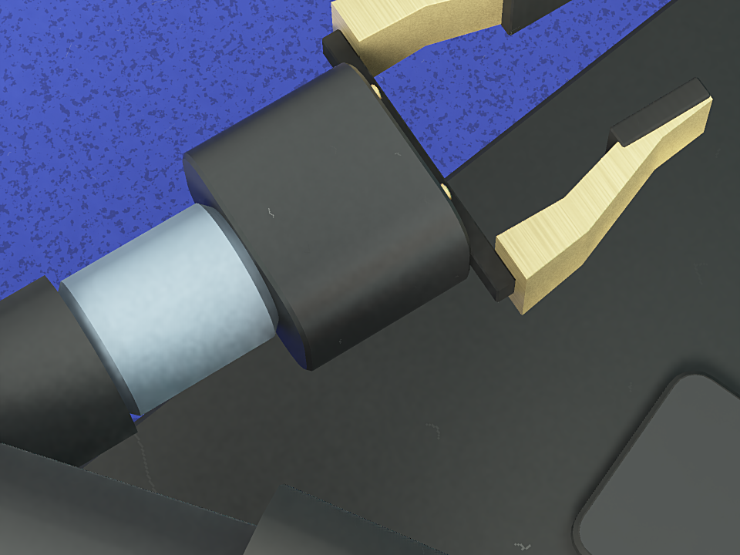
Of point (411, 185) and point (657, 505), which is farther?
point (657, 505)

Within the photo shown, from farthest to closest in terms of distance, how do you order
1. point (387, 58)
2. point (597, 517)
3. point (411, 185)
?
point (597, 517) → point (387, 58) → point (411, 185)

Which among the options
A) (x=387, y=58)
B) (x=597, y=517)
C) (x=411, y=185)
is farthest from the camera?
(x=597, y=517)

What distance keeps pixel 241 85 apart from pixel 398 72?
10.9 cm

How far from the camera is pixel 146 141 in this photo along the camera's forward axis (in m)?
1.600

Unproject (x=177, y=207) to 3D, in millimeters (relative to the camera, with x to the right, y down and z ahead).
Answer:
(-131, -48, 1588)

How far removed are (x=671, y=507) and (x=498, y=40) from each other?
0.891 meters

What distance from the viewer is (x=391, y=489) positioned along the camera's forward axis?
781 mm

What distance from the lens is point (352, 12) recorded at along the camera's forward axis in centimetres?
62.9

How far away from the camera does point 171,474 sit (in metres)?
0.779

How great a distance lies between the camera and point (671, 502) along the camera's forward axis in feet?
2.548

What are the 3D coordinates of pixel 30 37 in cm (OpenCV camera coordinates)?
(-23.6, -16.7, 161.6)

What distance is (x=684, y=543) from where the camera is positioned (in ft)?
2.536

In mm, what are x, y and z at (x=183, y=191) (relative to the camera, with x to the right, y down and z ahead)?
(-128, -59, 1591)

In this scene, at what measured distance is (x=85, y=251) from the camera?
1576mm

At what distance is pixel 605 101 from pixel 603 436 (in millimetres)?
121

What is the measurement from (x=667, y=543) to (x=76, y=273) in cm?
25.7

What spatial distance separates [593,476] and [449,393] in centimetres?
5.6

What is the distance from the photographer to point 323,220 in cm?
59.9

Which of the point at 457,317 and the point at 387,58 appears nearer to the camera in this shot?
the point at 387,58

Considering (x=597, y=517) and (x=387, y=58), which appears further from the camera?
(x=597, y=517)

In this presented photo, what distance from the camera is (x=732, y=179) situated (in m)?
0.817

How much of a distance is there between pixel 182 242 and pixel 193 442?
0.636ft
